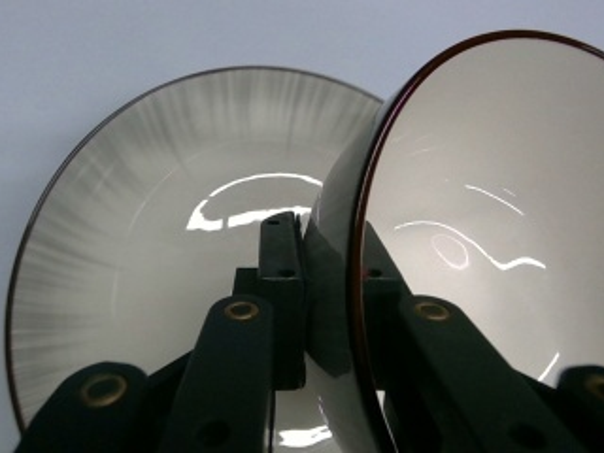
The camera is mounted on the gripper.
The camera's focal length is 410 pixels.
Judging from the image, how far is the point at (253, 234) from the point at (97, 346) (cm)? Roughly is fine. Answer in JSON. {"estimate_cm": 7}
How far into the scene is the point at (446, 233), counting from the camera (cm)? Roughly is fine. Answer in JSON. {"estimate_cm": 17}
From this vantage point, how far off is the point at (285, 21) (cm)? Roughly is fine. Answer in JSON. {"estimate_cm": 21}
